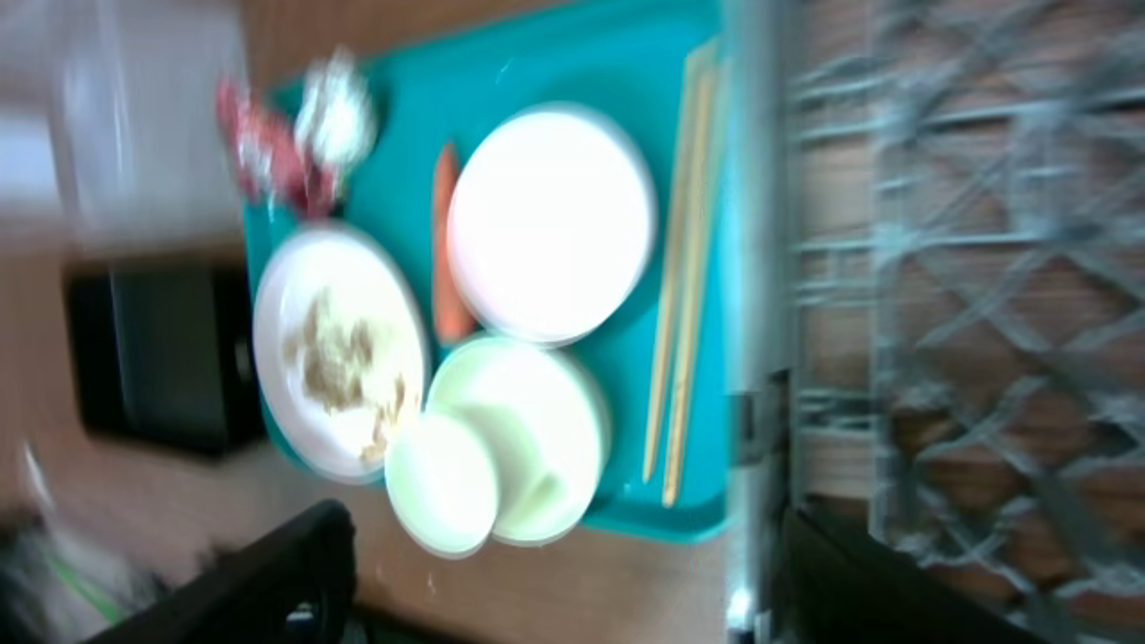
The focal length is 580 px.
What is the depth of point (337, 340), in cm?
44.8
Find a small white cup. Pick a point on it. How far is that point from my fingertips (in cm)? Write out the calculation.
Where the fingertips would meet: pixel (566, 532), depth ≈ 9.5 cm
Small white cup: pixel (439, 483), depth ≈ 30.9 cm
Forward = object depth - fingertip depth = 30.9 - 9.5 = 21.4 cm
Right of the fingertips ≈ -6.8 cm
Down from the fingertips ≈ 5.3 cm
Straight-line distance = √(forward² + right² + down²) = √(21.4² + (-6.8)² + 5.3²) = 23.1 cm
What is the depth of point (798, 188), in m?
0.275
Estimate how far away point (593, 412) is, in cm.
32.0
